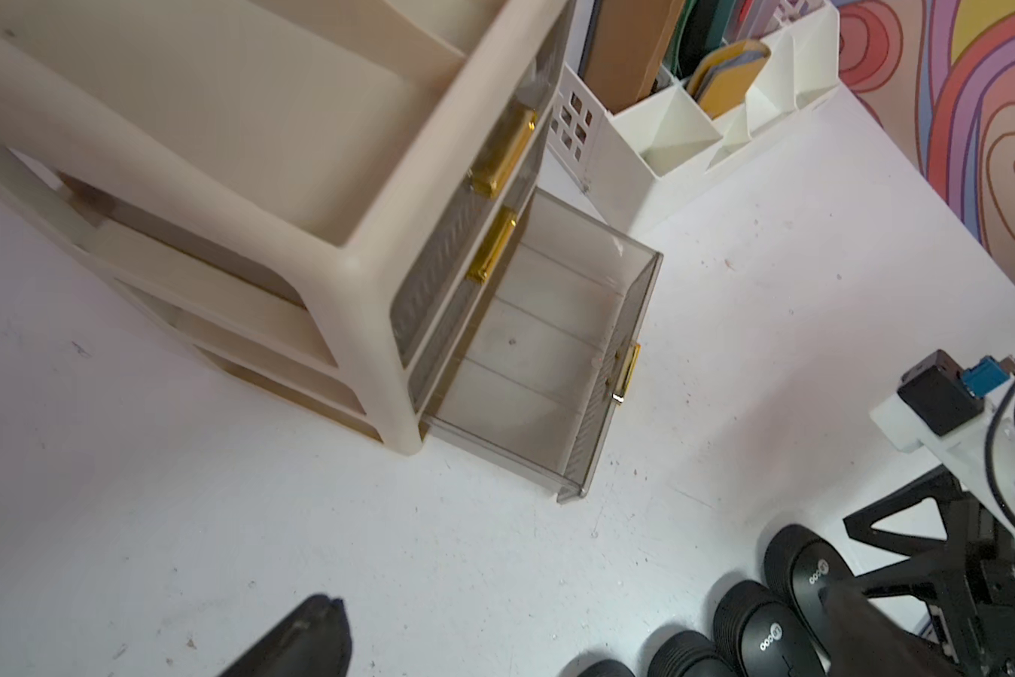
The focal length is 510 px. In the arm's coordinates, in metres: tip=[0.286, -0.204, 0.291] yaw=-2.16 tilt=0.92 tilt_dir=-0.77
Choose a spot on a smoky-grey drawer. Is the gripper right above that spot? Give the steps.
Smoky-grey drawer: at (543, 349)
Spot straight below the gripper: (485, 600)
Offset right in the image ≈ 0.034 m
Offset up in the image ≈ 0.174 m
Image right, in the arm's axes = (cos(yaw), sin(yaw)) = (cos(-2.16), sin(-2.16)) = (-0.556, -0.831)
Image up, in the arm's axes = (-sin(yaw), cos(yaw)) = (0.831, -0.556)
Move = offset right × image right + offset up × image up = 0.034 × (-0.556, -0.831) + 0.174 × (0.831, -0.556) = (0.126, -0.125) m
New position = tip + move = (0.286, -0.204) + (0.126, -0.125) = (0.412, -0.329) m
Length of the move = √(0.126² + (-0.125)²) = 0.177 m
Lined up (within 0.02 m)? 0.177 ≥ 0.02, so no
